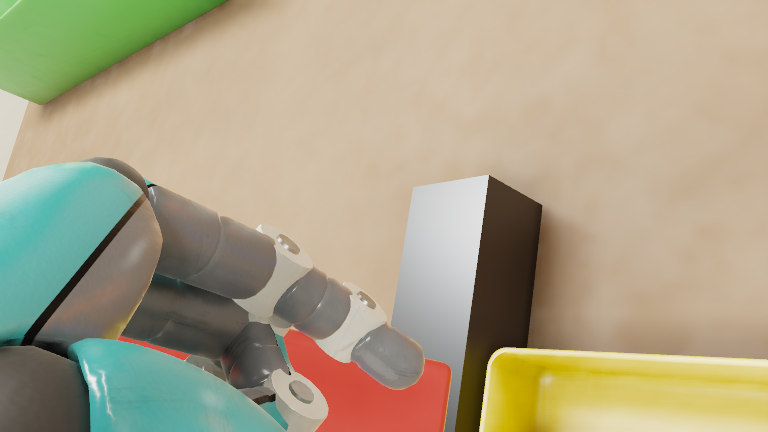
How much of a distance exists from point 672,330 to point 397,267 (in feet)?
0.63

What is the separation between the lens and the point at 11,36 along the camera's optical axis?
99.7 cm

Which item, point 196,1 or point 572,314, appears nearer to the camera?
point 572,314

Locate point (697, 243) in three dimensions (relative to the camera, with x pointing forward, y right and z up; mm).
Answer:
(343, 147, -13)

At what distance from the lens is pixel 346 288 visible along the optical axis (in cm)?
11.6

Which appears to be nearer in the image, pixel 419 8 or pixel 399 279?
pixel 399 279

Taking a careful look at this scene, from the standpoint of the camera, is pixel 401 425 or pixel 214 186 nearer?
pixel 401 425

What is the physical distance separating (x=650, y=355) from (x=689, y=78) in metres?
0.16

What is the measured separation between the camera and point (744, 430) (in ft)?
0.98

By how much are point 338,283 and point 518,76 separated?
371 mm

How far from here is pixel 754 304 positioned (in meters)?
0.32

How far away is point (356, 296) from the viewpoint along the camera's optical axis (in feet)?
0.39

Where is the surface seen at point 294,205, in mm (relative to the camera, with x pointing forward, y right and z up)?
(596, -73, 9)

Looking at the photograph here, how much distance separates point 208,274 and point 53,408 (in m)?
0.05

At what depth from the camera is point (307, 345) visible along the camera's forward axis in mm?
190

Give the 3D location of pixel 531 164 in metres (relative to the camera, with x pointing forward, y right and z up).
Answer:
(0.430, 0.087, 0.030)

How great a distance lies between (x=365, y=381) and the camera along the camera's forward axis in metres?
0.19

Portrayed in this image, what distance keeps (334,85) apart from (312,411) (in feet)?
1.74

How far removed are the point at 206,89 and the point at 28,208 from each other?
2.459ft

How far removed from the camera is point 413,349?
0.12 m

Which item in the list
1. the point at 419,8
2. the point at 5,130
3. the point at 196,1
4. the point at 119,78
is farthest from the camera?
the point at 5,130

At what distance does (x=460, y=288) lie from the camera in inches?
14.65

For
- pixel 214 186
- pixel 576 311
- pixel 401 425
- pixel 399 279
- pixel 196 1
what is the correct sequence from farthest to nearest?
1. pixel 196 1
2. pixel 214 186
3. pixel 399 279
4. pixel 576 311
5. pixel 401 425
